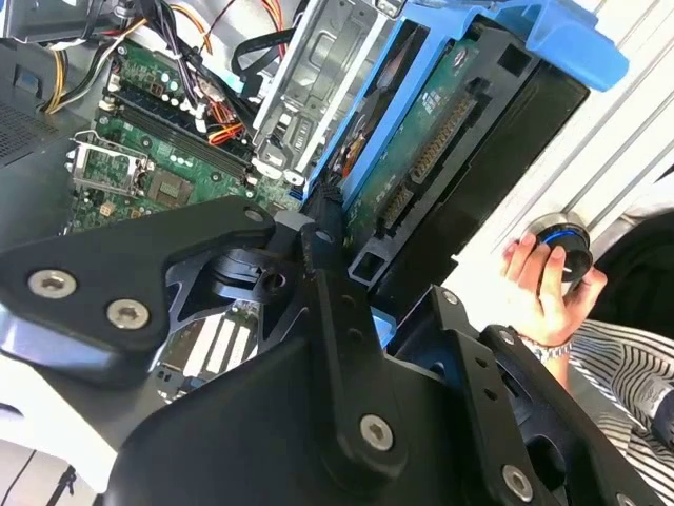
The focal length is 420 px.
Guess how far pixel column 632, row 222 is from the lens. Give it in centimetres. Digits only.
70.7
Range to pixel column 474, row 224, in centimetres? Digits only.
12.0
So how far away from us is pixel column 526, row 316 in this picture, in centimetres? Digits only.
47.6
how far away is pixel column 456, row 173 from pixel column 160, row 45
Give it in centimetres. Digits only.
36.4
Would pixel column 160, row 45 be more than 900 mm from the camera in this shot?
no
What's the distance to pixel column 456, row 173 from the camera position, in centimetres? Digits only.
11.3
